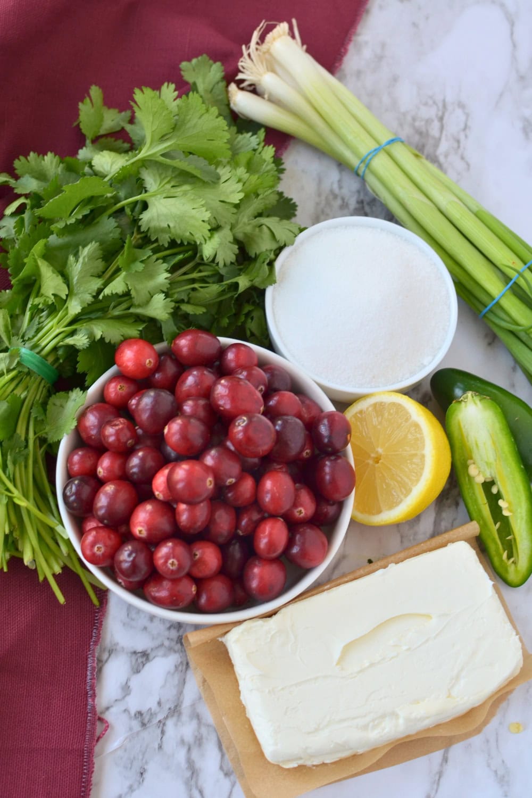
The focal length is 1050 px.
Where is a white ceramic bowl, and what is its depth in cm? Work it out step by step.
Pixel: (190, 612)
Opposite edges: (60, 514), (350, 512)
Size in pixels = √((350 − 60)² + (514 − 512)²) = 290 px
Actual size ≈ 11.8 cm
Distance from the camera = focal length × actual size ÷ size in pixels = 1050 × 11.8 ÷ 290 = 42.7 cm
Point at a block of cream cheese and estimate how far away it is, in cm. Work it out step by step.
Pixel: (374, 658)
Opposite edges: (245, 706), (503, 611)
Size in pixels = √((503 − 245)² + (706 − 611)²) = 275 px
Actual size ≈ 11.5 cm
Distance from the camera = focal length × actual size ÷ size in pixels = 1050 × 11.5 ÷ 275 = 43.9 cm
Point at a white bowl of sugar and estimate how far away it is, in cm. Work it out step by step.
Pixel: (361, 307)
Opposite edges: (276, 279), (452, 338)
Size in pixels = √((452 − 276)² + (338 − 279)²) = 186 px
Actual size ≈ 8.6 cm
Distance from the camera = focal length × actual size ÷ size in pixels = 1050 × 8.6 ÷ 186 = 48.5 cm
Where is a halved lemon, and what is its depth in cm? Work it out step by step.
Pixel: (395, 458)
Opposite edges: (393, 392), (396, 522)
Size in pixels = √((396 − 393)² + (522 − 392)²) = 130 px
Actual size ≈ 5.8 cm
Distance from the camera = focal length × actual size ÷ size in pixels = 1050 × 5.8 ÷ 130 = 46.8 cm
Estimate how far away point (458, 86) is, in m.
0.560
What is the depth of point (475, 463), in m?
0.485
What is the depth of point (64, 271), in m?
0.438
